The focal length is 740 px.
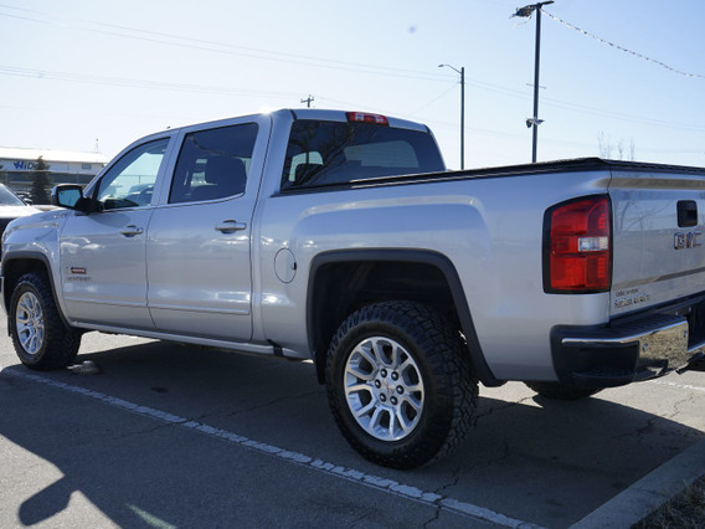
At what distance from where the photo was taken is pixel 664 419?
15.8 feet

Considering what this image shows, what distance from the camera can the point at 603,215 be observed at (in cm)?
325

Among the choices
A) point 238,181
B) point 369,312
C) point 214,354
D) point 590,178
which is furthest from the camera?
point 214,354

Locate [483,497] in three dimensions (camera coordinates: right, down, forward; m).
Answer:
(0.63, 1.12, 3.56)

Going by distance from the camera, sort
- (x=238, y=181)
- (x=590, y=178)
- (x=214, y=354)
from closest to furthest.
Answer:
(x=590, y=178) → (x=238, y=181) → (x=214, y=354)

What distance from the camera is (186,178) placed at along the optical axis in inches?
205

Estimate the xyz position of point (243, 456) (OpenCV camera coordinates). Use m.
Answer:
(-0.61, 1.07, 4.17)

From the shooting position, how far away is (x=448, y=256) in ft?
11.8

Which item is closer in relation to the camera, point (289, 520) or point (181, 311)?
point (289, 520)

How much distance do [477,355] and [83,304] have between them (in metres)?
3.50

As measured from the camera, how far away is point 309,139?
490 cm

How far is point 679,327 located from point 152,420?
3267 mm

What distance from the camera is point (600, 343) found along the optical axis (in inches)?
124

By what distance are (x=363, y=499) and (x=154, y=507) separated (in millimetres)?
972

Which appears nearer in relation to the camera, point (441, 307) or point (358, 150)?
point (441, 307)

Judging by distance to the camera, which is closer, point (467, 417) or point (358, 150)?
point (467, 417)

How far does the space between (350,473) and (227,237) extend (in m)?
1.67

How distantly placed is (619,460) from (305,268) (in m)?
2.05

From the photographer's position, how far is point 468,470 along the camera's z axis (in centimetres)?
394

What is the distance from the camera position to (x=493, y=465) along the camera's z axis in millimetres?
4023

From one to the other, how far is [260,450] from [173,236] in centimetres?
161

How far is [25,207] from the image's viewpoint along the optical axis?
1413 centimetres

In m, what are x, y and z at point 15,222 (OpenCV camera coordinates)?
(-2.97, -0.37, 6.62)
